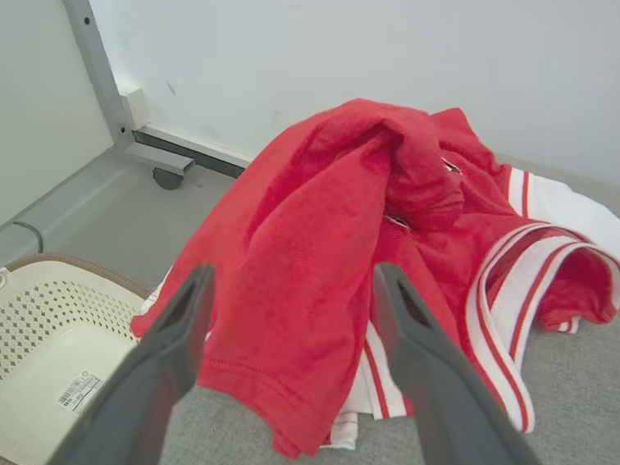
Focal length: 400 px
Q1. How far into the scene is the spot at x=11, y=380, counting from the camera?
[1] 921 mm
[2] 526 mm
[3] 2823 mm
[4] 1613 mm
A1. [2]

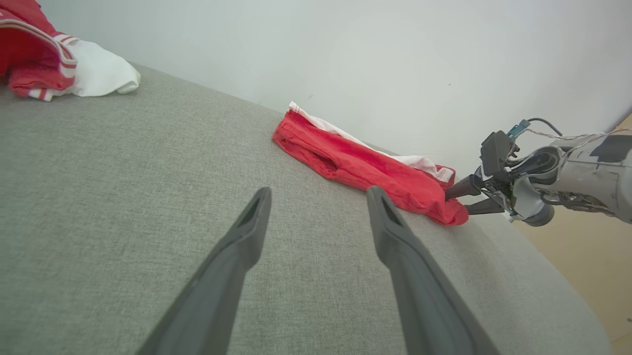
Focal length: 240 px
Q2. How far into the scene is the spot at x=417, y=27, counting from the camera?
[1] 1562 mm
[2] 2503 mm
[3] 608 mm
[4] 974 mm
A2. [3]

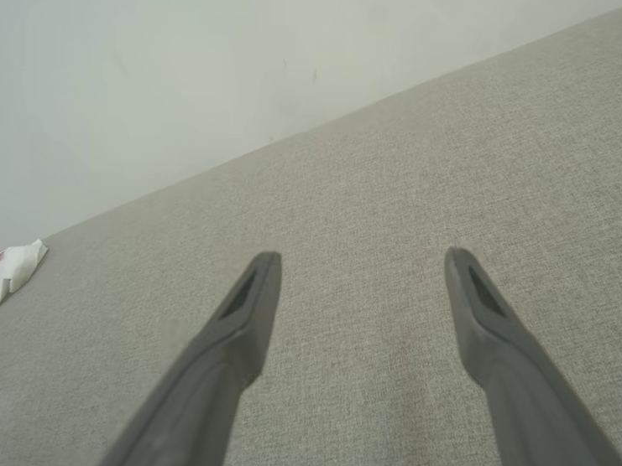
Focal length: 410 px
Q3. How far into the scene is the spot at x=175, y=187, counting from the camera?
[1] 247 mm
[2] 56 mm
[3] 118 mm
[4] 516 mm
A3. [4]

